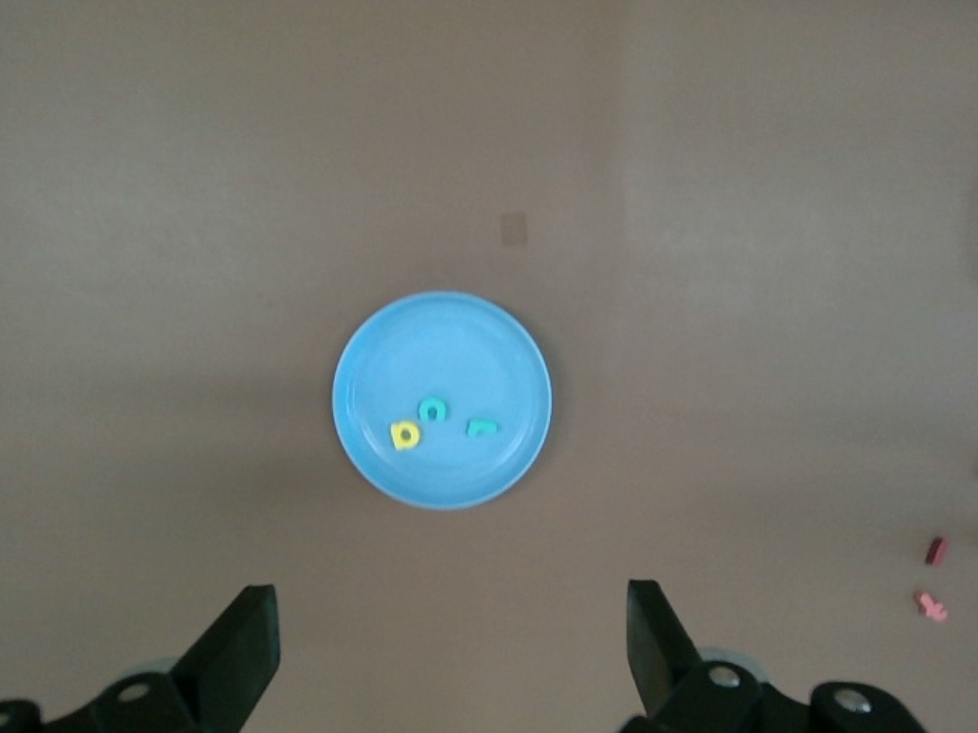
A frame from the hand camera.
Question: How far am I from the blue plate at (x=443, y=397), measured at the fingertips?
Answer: Approximately 0.395 metres

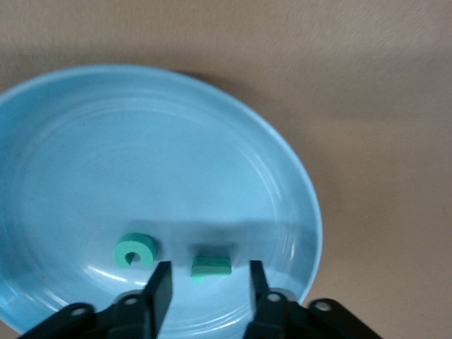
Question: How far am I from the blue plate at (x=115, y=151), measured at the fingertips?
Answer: Approximately 0.091 metres

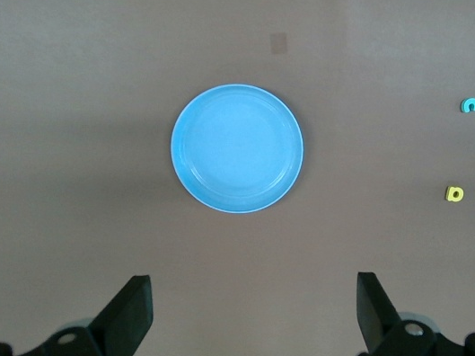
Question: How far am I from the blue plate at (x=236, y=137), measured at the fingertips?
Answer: Approximately 0.388 metres

